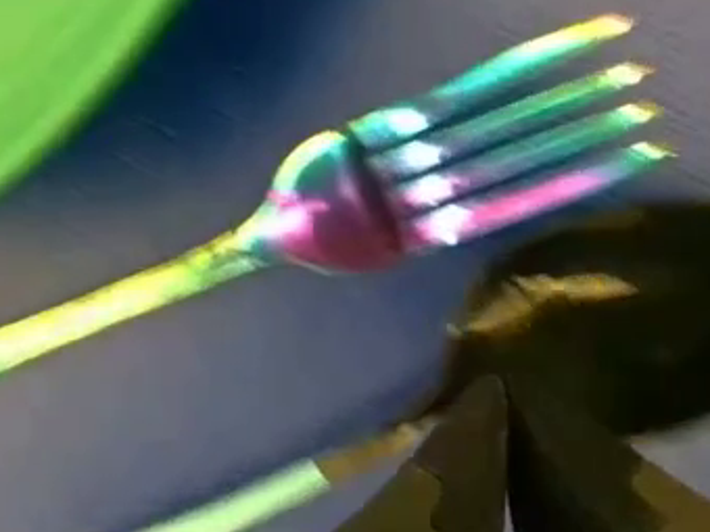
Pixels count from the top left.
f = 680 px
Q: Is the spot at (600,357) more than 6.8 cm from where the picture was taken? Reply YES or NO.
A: YES.
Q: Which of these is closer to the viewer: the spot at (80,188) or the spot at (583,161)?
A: spot at (583,161)
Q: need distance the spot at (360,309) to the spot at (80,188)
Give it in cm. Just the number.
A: 6.0
